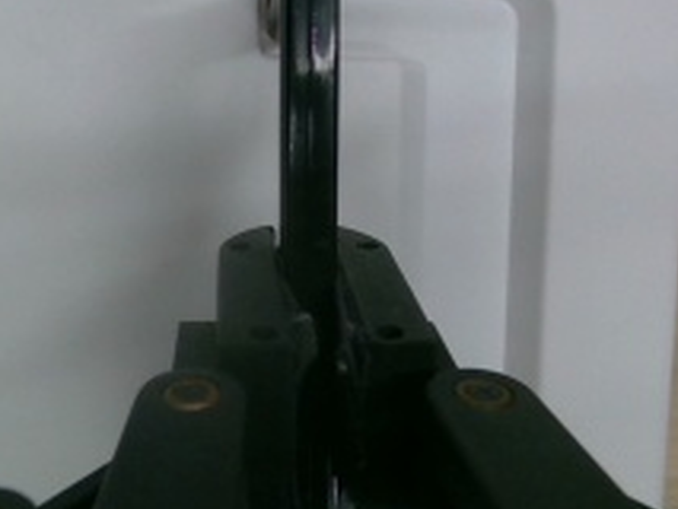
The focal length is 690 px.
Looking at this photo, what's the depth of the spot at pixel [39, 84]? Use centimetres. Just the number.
15.6
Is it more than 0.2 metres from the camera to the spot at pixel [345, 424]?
no
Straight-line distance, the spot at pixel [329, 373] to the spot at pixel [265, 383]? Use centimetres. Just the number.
1.4
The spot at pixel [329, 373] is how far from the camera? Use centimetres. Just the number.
9.2
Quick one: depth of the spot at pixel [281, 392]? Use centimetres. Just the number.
8.0
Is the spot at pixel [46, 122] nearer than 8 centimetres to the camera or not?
no
